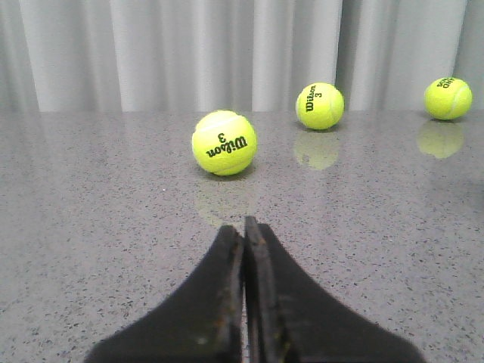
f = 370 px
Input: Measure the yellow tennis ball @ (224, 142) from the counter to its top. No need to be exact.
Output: 63 millimetres
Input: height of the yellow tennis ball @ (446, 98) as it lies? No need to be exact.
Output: 58 millimetres
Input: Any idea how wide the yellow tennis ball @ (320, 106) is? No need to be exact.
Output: 66 millimetres
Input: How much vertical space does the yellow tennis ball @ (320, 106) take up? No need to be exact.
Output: 61 millimetres
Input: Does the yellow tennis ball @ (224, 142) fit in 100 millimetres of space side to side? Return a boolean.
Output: True
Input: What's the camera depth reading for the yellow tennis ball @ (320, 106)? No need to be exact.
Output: 510 millimetres
